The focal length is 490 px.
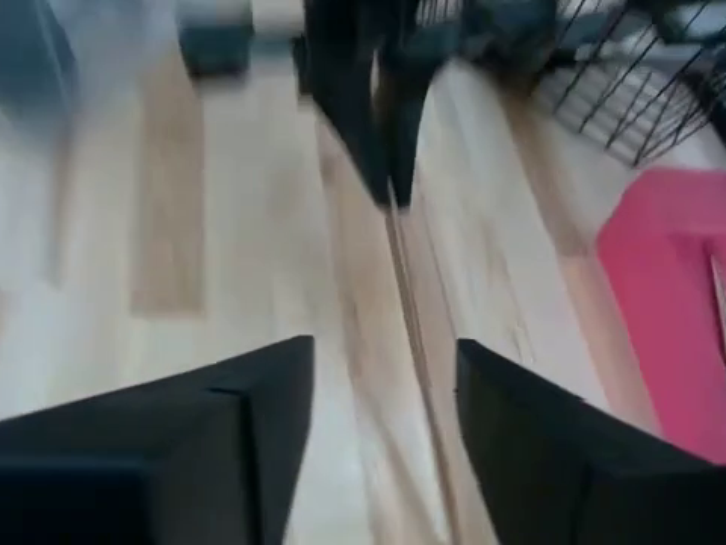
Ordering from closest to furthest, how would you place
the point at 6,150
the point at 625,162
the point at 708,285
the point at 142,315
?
the point at 142,315, the point at 6,150, the point at 708,285, the point at 625,162

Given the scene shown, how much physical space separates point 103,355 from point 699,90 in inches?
23.80

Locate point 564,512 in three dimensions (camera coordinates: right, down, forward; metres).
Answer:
(0.026, 0.031, 0.064)

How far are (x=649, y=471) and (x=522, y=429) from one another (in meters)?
0.020

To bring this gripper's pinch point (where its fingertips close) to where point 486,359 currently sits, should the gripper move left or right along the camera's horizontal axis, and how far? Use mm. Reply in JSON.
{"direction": "right", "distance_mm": 19}

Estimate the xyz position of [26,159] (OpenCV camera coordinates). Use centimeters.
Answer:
(-24.4, -8.2, 34.2)

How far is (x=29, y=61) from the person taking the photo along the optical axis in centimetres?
28.9

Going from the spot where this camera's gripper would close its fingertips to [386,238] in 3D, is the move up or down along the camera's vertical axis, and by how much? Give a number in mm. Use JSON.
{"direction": "up", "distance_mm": 44}

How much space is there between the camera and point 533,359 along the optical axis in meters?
0.344

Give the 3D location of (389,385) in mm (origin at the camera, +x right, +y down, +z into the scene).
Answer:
(16, 72, 315)

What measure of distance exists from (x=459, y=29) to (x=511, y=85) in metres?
0.254

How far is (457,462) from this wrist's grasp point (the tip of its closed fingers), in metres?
0.219

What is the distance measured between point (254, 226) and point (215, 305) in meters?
0.067

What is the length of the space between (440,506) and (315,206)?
0.718 feet

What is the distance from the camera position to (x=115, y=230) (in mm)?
330

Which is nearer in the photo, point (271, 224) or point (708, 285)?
point (271, 224)

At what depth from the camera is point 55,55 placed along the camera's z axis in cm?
30.1

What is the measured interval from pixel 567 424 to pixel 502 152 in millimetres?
399

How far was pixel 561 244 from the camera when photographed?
0.398 metres

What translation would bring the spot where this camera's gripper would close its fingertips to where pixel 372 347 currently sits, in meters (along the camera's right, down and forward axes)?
(0.001, 0.030, 0.216)

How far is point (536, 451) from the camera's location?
0.233 ft

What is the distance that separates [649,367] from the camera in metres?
0.349

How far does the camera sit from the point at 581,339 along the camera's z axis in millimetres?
358

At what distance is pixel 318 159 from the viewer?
39.3 centimetres

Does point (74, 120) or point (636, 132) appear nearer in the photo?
point (74, 120)

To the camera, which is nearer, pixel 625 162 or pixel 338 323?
pixel 338 323

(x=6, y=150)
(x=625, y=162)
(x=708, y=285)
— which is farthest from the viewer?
(x=625, y=162)
